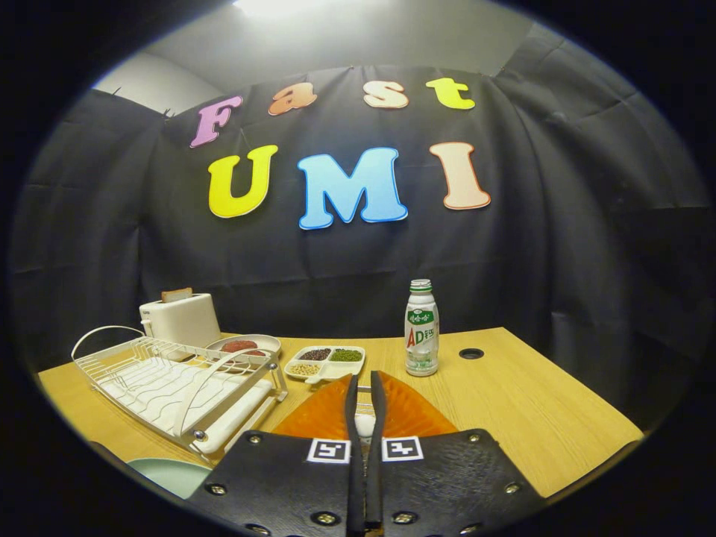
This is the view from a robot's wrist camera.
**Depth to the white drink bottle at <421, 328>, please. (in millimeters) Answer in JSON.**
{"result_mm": 386}

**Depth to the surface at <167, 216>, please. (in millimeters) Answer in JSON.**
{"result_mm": 765}

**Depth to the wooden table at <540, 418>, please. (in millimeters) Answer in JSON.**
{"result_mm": 189}

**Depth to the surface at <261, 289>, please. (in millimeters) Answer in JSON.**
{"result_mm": 759}

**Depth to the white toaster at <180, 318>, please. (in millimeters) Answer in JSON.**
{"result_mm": 463}

